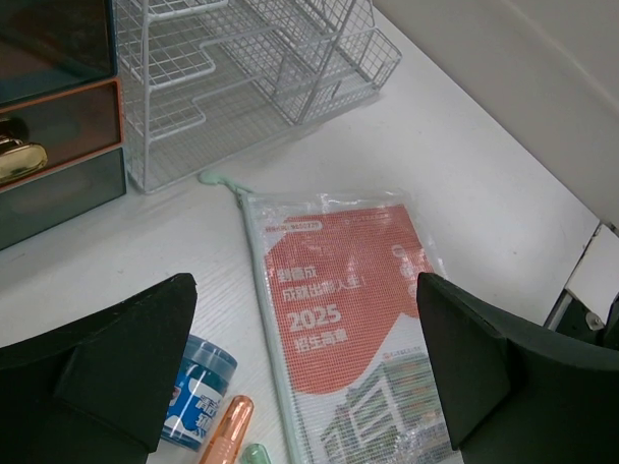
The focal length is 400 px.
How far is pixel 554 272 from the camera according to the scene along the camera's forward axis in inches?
22.19

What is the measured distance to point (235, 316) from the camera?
38.7 cm

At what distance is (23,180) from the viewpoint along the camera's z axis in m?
0.293

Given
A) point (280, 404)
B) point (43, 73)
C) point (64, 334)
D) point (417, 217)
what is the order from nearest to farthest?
point (64, 334) < point (43, 73) < point (280, 404) < point (417, 217)

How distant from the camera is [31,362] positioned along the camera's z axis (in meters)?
0.068

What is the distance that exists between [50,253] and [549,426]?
403mm

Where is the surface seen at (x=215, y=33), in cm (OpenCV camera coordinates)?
(-13.5, -28.5, 57.3)

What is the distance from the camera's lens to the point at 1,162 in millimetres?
257

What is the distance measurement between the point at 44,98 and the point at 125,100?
2.79 inches

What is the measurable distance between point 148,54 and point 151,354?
0.237m

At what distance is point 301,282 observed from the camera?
426 millimetres

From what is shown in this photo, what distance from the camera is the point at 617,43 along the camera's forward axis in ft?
1.770

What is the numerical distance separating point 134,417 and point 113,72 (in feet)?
0.828

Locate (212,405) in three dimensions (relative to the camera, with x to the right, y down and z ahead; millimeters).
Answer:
(-73, 130, 297)

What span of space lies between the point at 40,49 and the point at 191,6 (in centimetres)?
10.2

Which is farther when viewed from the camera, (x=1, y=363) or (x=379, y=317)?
(x=379, y=317)

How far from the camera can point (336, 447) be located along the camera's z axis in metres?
0.356

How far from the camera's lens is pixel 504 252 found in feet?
1.800

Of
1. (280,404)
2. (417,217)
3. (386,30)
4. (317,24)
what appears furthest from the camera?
(386,30)

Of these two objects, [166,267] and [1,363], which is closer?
[1,363]

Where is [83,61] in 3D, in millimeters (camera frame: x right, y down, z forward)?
(-143, -108, 254)

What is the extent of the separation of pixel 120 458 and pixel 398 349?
36.6 cm

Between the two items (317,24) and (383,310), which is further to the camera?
(317,24)
